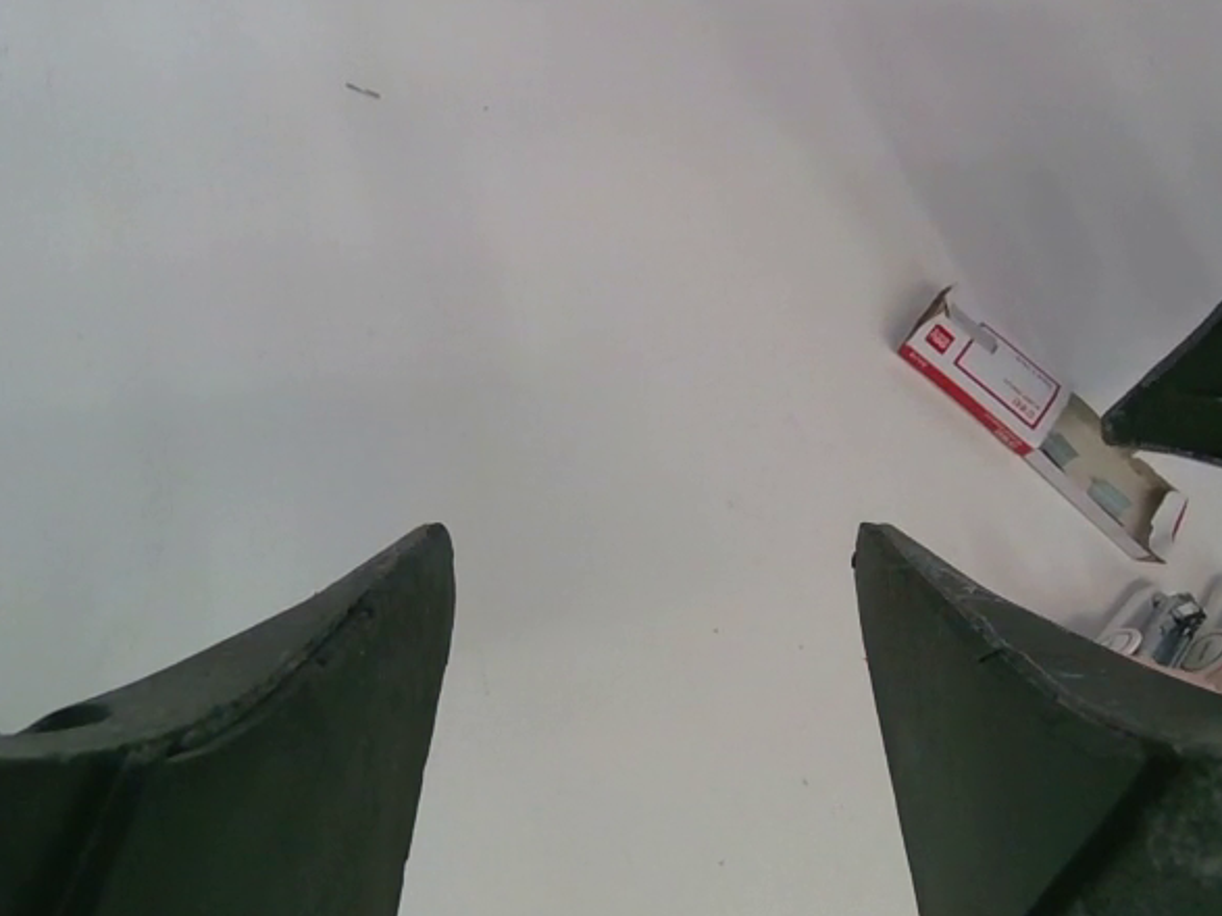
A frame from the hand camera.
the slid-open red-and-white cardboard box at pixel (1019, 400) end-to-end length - 144 millimeters
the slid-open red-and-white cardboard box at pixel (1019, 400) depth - 365 millimeters
